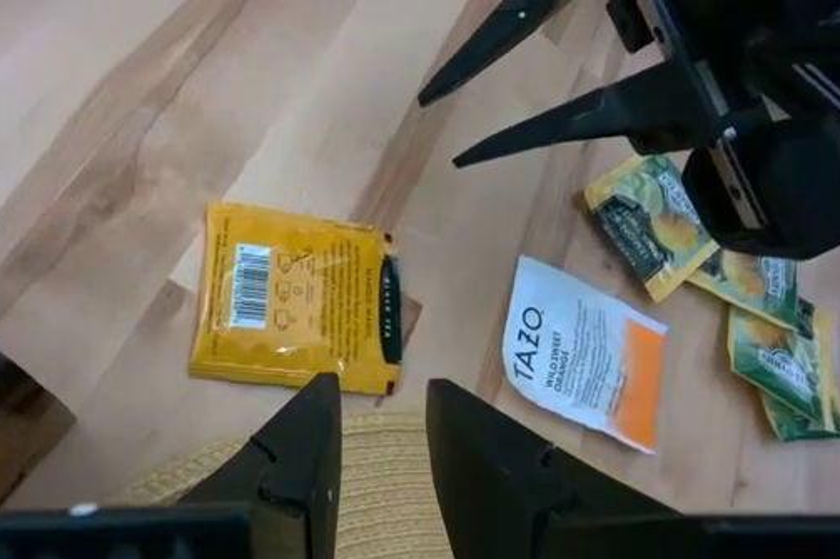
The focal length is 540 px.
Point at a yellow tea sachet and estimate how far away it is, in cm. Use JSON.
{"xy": [640, 202], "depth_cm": 27.6}
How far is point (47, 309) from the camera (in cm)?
16.7
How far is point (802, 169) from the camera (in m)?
0.16
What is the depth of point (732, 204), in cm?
19.4
